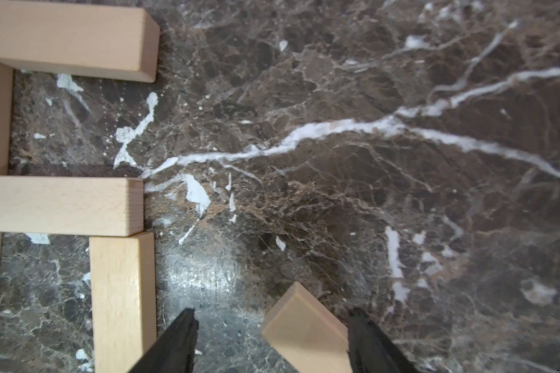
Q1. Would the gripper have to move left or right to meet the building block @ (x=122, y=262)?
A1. left

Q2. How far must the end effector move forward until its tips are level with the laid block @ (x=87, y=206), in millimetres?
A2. 43 millimetres

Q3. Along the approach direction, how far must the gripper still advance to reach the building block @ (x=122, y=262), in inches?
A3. 1.2 inches

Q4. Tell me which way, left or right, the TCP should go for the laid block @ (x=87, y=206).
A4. left

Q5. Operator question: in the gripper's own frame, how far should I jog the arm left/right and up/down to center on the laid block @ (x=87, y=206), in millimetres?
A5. left: 100 millimetres, up: 27 millimetres

